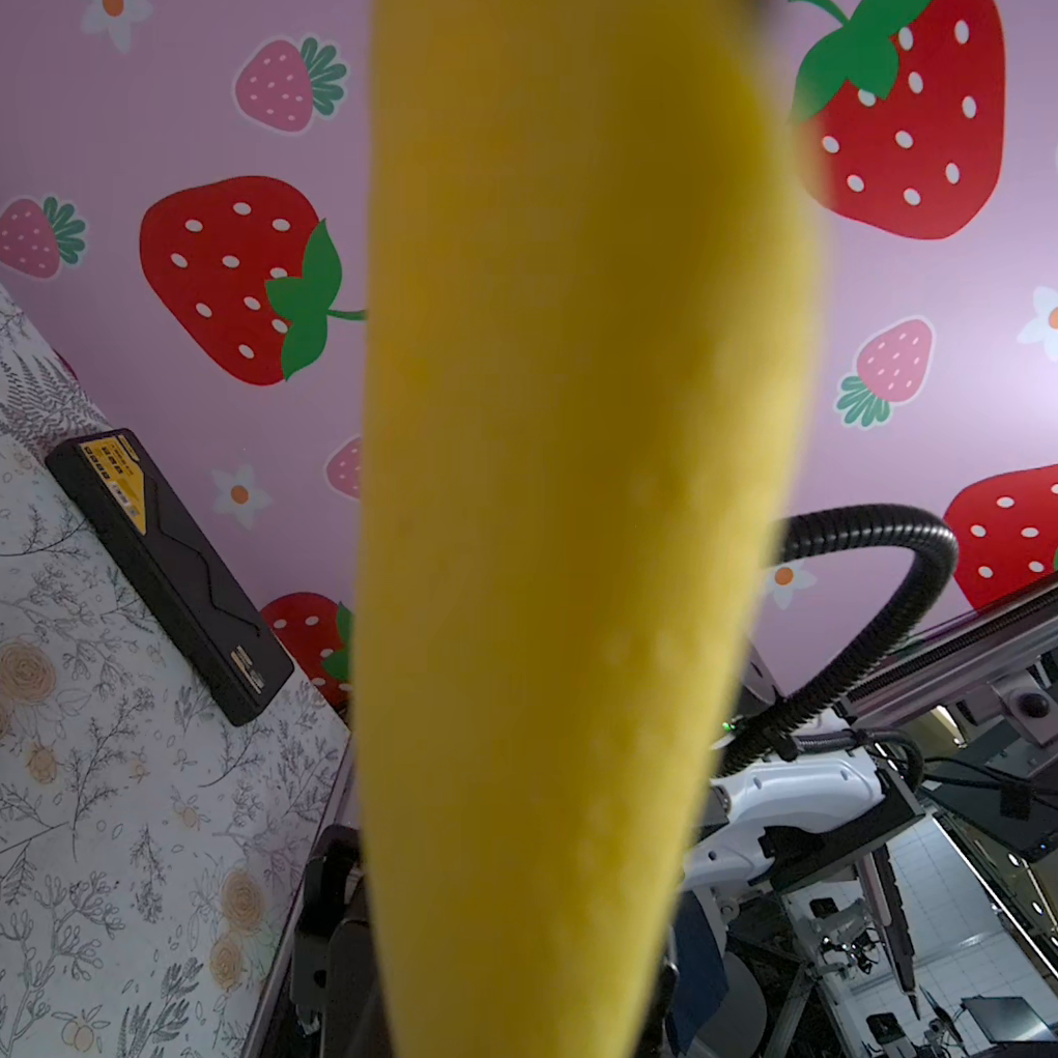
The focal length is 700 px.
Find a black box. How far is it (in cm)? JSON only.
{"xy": [144, 526], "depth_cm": 54.8}
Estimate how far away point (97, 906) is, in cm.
38.8
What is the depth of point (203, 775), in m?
0.505
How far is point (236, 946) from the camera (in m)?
0.455
